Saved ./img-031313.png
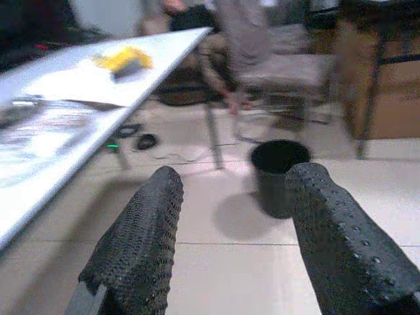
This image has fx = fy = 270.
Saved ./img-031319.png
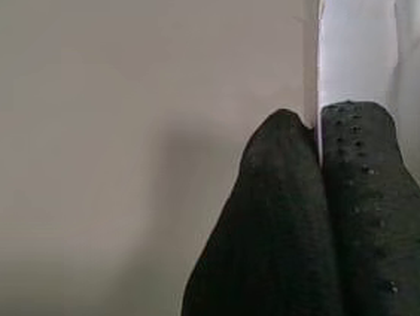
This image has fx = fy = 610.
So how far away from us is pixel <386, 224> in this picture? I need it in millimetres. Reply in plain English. The camera sees pixel <386, 224> at a depth of 65 millimetres.
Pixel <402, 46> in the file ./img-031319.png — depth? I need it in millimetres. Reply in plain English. In camera coordinates, pixel <402, 46> in the file ./img-031319.png has a depth of 125 millimetres.
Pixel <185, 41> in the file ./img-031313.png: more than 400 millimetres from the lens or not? Yes
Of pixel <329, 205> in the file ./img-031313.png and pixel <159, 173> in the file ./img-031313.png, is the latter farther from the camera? Yes
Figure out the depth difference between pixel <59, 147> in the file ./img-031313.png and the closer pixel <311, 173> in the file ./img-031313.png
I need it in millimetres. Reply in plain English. Pixel <59, 147> in the file ./img-031313.png is farther from the camera than pixel <311, 173> in the file ./img-031313.png by 315 millimetres.
